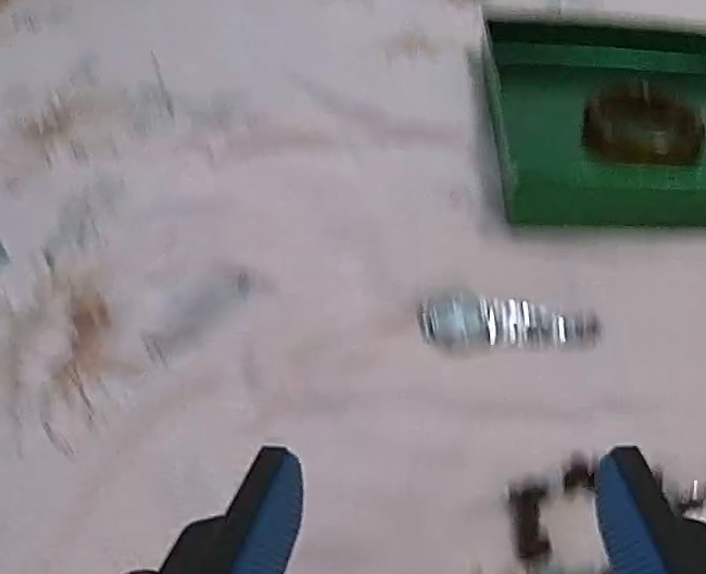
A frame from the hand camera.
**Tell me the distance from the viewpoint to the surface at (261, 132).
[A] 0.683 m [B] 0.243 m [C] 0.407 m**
C

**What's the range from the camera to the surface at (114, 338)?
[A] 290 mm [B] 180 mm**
A

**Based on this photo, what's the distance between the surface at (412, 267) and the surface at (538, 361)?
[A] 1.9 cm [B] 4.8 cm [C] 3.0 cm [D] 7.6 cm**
D

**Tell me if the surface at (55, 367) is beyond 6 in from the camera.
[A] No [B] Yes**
B

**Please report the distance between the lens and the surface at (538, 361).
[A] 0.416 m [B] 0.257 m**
B

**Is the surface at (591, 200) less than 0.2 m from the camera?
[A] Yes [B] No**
B

